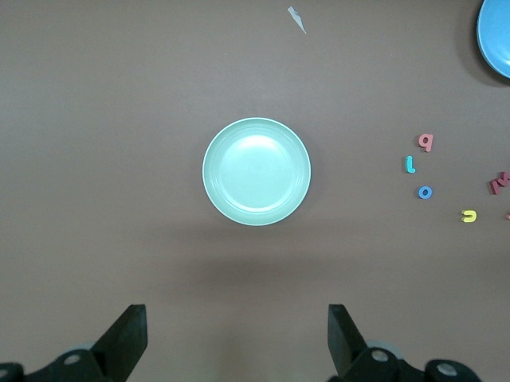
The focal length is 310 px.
In the left-right direction, the green plate near (256,170) is displaced from the claw by 0.007 m to the right.
For the fingertips to be even with the green plate near (256,170), the arm must advance 0.423 m.
On the wrist cam picture, the green plate near (256,170) is away from where the fingers aim, vertically, by 0.070 m up.
